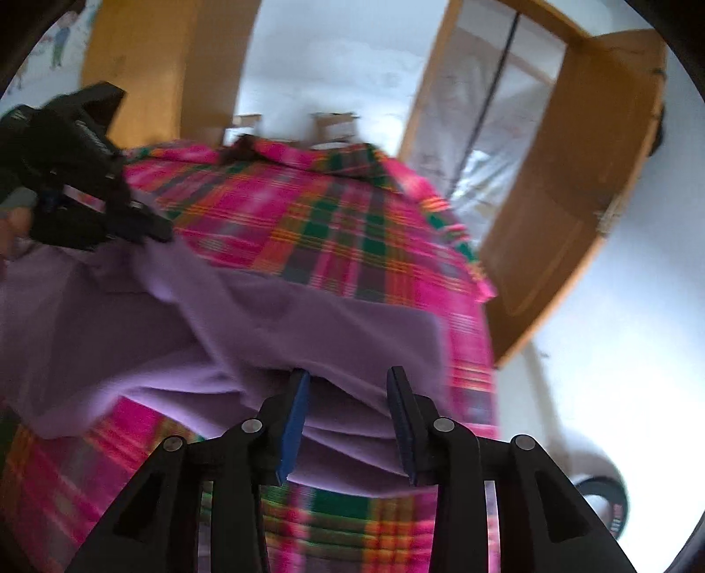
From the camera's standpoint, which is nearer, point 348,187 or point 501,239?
point 348,187

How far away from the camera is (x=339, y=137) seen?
1172 mm

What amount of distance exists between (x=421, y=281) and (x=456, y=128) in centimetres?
174.1

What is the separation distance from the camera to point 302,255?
0.289m

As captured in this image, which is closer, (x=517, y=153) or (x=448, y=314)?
(x=448, y=314)

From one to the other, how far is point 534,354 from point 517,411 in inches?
15.73

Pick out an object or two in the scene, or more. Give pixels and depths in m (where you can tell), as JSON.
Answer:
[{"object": "garment", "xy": [265, 317]}, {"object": "plaid sheet", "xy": [329, 212], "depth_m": 0.381}]

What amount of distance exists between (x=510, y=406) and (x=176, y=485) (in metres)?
1.441

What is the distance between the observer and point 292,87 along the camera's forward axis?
44.37 inches

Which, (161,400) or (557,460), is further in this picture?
(557,460)

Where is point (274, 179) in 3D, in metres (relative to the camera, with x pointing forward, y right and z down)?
(0.436, -0.137, -0.221)

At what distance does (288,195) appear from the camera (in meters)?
0.395

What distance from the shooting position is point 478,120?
4.597ft

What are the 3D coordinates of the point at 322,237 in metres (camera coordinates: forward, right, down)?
(0.327, -0.036, -0.081)

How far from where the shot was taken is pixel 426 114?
1.414 metres

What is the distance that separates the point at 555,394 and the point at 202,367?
1.552 metres

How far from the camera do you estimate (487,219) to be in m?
1.902

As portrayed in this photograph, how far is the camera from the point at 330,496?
135 millimetres
